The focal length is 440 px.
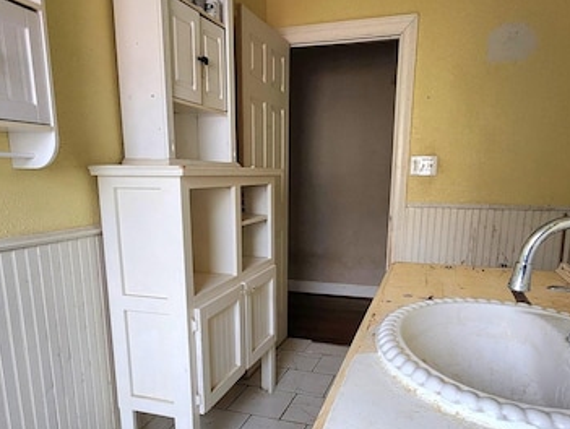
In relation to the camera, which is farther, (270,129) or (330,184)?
(330,184)

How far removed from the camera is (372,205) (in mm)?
4170

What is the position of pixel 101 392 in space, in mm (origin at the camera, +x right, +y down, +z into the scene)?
(-666, 651, 1543)

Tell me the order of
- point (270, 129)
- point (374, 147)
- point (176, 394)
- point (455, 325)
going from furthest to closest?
point (374, 147) > point (270, 129) > point (176, 394) > point (455, 325)

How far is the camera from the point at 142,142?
5.49 ft

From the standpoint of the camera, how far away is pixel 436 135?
272 cm

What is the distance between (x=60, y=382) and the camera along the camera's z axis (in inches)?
54.2

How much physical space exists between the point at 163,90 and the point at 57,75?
325 mm

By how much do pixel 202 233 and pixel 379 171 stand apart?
98.3 inches

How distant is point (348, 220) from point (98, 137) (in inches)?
116

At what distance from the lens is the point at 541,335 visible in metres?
0.87

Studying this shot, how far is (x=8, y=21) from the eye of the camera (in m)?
1.15

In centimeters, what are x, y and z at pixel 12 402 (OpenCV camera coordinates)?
(-78, 54, 121)

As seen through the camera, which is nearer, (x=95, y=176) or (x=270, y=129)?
(x=95, y=176)

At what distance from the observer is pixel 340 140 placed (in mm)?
4200

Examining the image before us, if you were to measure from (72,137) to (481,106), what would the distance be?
7.11ft

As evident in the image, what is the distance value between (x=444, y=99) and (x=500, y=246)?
36.3 inches

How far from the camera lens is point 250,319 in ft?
6.60

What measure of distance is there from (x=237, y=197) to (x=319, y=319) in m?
1.91

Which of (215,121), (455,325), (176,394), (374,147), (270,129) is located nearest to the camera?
(455,325)

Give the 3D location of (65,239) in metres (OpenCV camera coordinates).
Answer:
(-0.69, 0.09, 1.42)

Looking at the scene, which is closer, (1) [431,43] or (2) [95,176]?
(2) [95,176]

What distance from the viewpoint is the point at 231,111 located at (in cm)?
204
